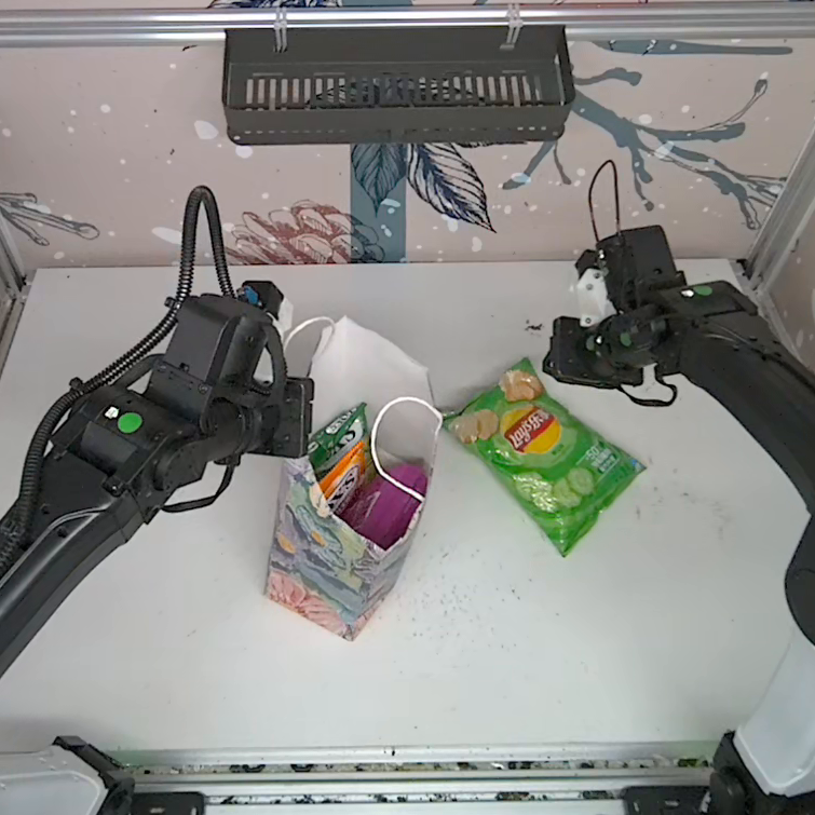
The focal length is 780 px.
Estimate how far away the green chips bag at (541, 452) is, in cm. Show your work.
Edges: (475, 391), (607, 514)
True span: about 21.5 cm
Apparent span = sqrt((607 - 475)^2 + (514 - 391)^2) = 180 px
Depth = focal length * true span / apparent span = 780 * 21.5 / 180 = 93.2 cm
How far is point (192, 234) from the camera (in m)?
0.56
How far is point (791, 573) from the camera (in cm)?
53.5
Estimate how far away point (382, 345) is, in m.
0.81
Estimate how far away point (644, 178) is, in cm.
115.8
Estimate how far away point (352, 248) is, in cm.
125.3
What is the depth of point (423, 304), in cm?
125.1
